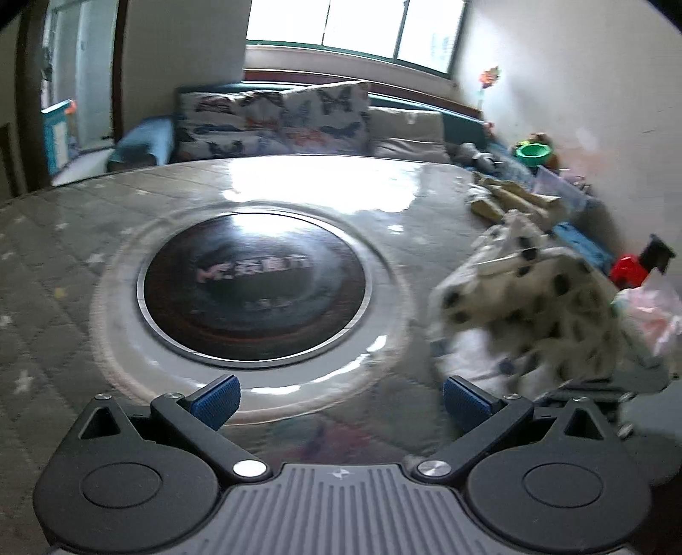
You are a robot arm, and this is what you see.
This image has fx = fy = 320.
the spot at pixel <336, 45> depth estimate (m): 2.09
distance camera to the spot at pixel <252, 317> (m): 0.25
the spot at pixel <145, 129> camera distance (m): 1.10
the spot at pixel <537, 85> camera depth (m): 1.69
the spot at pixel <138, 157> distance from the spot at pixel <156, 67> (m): 0.94
